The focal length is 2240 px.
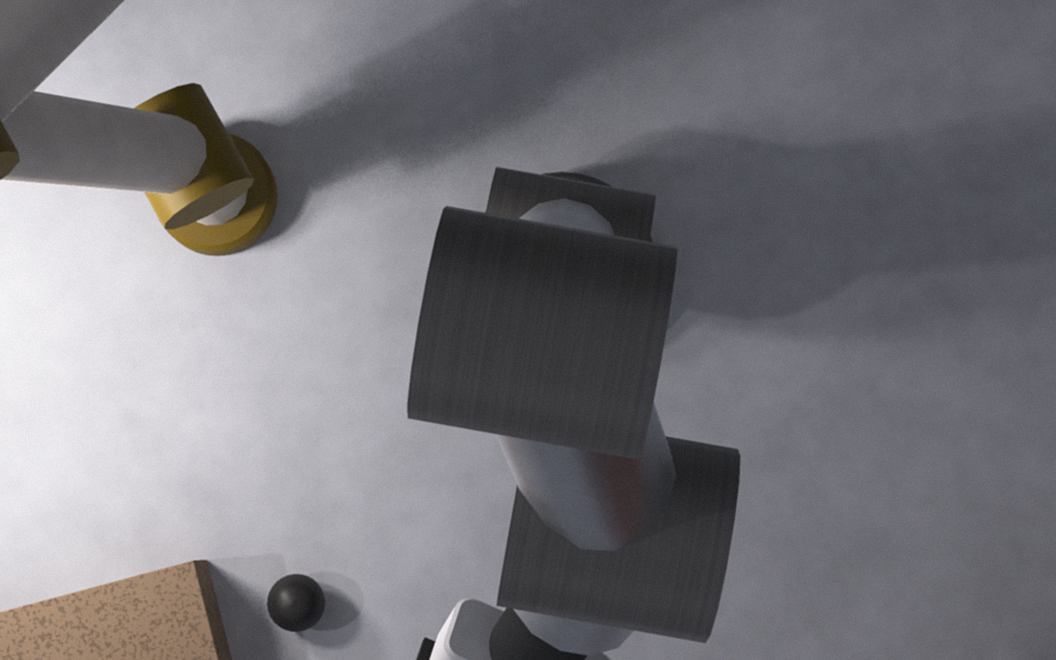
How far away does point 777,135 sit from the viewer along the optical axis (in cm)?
171.1

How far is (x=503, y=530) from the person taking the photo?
66.20 inches

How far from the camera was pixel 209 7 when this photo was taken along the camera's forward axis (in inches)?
67.74

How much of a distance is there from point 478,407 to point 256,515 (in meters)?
0.645

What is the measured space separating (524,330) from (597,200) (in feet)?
1.738

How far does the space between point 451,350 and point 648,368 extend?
9.3 centimetres

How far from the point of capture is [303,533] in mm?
1681

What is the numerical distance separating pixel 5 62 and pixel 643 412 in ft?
1.264

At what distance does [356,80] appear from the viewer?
1.715 m

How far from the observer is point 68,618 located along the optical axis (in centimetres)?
160.8

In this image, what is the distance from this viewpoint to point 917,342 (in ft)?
5.563

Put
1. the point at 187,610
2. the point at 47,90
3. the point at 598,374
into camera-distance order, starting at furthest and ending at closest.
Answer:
the point at 47,90 → the point at 187,610 → the point at 598,374

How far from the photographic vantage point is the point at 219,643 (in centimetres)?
162.6

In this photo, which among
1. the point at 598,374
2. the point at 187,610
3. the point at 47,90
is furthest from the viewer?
the point at 47,90

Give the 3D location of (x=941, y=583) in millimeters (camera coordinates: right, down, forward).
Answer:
(310, 190, 1678)

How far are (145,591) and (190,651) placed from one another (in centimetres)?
5.3

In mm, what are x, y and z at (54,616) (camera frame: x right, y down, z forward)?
(-340, 205, 1608)

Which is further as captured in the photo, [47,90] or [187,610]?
[47,90]

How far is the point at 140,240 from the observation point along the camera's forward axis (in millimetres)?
1703

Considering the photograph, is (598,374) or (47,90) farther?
(47,90)

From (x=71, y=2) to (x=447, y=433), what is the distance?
0.597m

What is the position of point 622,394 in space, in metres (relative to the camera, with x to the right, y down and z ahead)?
(0.044, 0.030, 1.056)
